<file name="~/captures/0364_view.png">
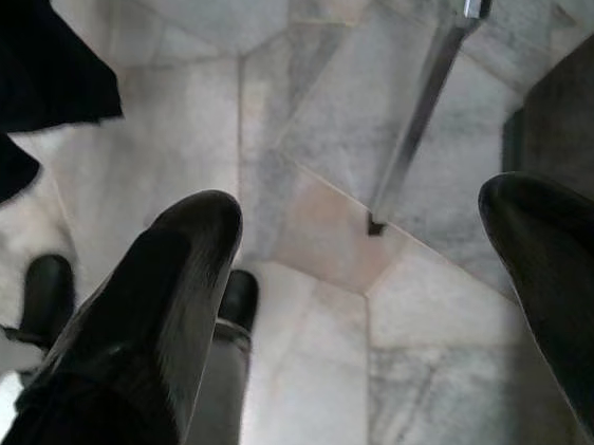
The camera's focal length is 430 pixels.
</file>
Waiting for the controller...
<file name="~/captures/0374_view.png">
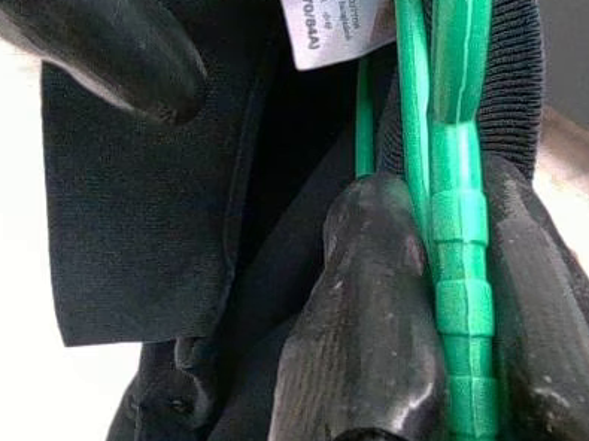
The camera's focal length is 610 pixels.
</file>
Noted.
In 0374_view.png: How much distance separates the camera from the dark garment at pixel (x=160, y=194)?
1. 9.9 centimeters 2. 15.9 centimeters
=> 2
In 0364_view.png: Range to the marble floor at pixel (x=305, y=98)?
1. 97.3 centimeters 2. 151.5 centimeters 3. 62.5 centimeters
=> 3
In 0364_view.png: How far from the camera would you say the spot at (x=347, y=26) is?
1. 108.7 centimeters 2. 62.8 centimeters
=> 2
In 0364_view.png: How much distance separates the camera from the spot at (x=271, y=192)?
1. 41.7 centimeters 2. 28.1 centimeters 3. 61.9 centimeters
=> 3
